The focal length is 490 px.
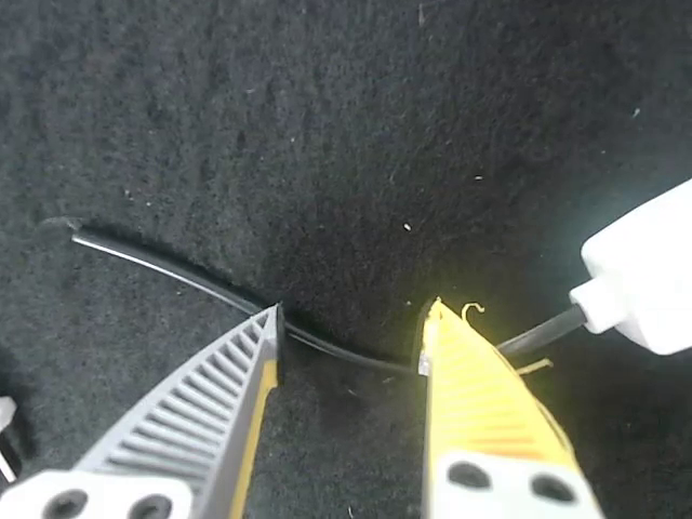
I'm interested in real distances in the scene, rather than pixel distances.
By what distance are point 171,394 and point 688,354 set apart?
0.132 metres

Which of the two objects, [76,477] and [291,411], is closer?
[76,477]

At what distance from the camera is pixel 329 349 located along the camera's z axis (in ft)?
0.416

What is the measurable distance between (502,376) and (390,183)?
0.167 feet

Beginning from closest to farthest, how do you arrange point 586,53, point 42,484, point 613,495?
point 42,484 → point 586,53 → point 613,495

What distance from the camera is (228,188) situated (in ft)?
0.387

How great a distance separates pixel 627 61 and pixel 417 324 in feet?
0.262

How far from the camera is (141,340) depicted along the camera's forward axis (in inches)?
4.91

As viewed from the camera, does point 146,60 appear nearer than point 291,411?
Yes

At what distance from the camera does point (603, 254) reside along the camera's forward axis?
0.109 meters

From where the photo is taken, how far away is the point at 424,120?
0.116m

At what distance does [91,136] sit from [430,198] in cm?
8.1

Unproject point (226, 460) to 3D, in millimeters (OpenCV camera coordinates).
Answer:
(-17, 34, 80)

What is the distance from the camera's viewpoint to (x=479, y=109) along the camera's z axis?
0.382 feet

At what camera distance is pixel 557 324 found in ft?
0.381

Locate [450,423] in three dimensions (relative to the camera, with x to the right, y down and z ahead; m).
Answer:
(0.020, 0.029, 0.085)

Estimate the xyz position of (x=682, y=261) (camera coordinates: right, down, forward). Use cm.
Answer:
(7.2, 0.2, 10.1)

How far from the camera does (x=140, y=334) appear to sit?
0.124m

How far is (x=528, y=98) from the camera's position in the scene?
11.6 cm

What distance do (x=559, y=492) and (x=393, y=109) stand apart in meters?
0.083

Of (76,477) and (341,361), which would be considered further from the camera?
(341,361)

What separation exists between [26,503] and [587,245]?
0.116 m

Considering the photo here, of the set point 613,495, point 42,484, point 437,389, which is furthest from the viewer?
point 613,495
